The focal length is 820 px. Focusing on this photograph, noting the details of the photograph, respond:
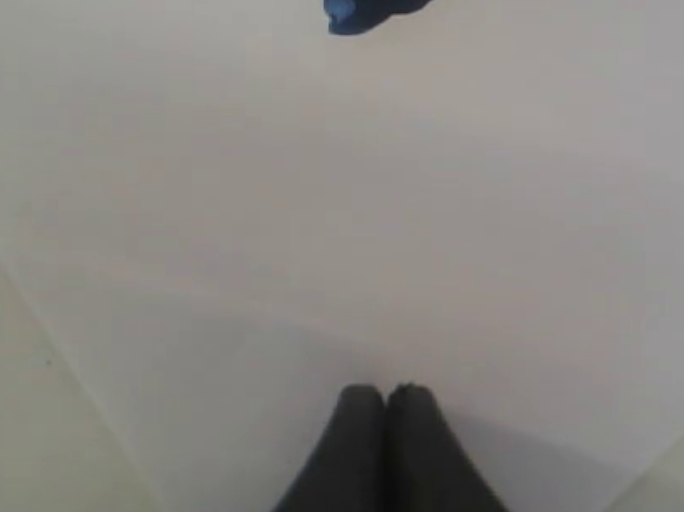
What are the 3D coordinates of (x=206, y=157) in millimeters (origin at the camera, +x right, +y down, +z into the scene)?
(-26, -19, 159)

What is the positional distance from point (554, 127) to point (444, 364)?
5.8 centimetres

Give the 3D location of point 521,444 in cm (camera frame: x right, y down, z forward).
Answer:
(3.2, 3.4, 14.9)

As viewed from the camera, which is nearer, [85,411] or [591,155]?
[85,411]

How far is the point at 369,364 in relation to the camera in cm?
15.1

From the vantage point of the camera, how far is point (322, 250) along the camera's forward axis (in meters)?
0.16

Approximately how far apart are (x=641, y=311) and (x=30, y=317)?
0.373ft

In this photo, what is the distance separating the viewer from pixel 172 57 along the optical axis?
0.16 metres

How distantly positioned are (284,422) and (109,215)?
1.96 inches

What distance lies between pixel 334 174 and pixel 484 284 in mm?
37

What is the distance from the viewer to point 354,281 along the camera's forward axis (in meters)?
0.16

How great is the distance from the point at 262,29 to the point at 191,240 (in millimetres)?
48

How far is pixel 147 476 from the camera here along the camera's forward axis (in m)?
0.14

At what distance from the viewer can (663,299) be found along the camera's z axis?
16.2 centimetres

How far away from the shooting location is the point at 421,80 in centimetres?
17.3

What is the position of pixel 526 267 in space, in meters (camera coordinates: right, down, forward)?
(0.037, 0.002, 0.162)

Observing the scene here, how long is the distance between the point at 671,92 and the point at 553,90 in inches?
1.09

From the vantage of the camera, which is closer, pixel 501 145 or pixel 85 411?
pixel 85 411

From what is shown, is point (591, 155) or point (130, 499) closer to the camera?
point (130, 499)

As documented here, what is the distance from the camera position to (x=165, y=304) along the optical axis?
15.0 cm

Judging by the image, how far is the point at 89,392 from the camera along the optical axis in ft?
0.47
